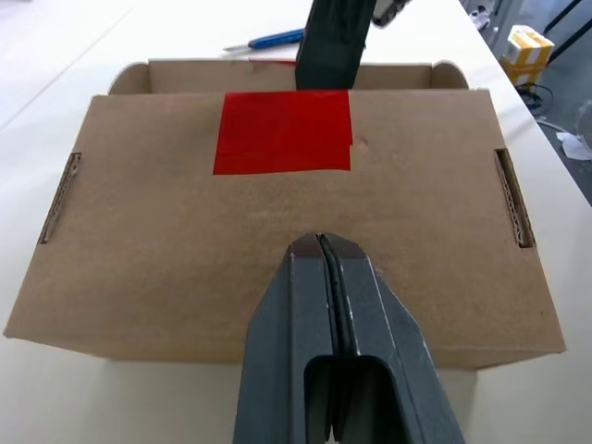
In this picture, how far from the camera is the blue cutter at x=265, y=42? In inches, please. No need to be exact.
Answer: ~13in
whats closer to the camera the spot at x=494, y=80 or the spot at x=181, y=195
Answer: The spot at x=181, y=195
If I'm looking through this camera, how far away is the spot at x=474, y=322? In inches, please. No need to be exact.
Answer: ~4in
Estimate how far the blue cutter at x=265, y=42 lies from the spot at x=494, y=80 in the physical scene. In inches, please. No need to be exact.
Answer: ~8in
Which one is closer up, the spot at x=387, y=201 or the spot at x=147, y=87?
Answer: The spot at x=387, y=201
